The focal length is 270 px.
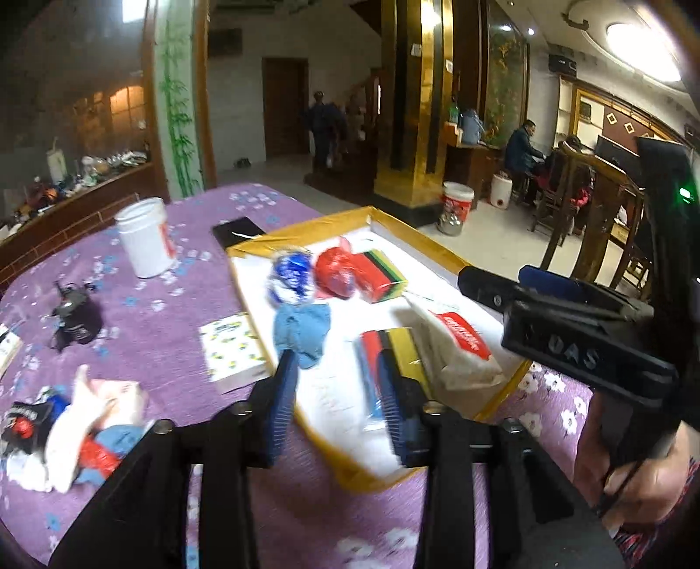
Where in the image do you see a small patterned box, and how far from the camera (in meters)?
[234, 350], 0.219 meters

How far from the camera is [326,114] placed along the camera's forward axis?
8.709 ft

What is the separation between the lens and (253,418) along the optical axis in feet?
0.237

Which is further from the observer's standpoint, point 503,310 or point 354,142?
point 354,142

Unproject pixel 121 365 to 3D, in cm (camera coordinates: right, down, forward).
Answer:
(-23.5, 8.6, 21.7)

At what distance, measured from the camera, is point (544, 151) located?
2758 millimetres

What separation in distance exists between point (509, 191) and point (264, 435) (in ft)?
11.746

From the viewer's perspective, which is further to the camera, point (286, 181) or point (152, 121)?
point (286, 181)

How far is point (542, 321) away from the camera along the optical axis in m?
0.082

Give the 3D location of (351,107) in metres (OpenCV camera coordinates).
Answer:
(0.209, -2.389, 3.030)

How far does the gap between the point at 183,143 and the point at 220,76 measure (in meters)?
3.530

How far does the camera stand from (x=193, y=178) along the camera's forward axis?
3.894ft

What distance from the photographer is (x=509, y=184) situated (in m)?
2.612

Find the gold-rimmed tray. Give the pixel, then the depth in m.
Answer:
[438,251], 0.317 m

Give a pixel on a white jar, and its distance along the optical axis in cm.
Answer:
[147,239], 31.9 cm

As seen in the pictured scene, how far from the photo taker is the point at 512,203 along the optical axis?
3.034 meters

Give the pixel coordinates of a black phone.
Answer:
[239, 230]

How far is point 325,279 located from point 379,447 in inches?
7.32

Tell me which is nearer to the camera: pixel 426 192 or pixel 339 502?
pixel 339 502

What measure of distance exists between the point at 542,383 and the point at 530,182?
12.586ft

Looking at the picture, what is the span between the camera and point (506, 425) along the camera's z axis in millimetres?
61
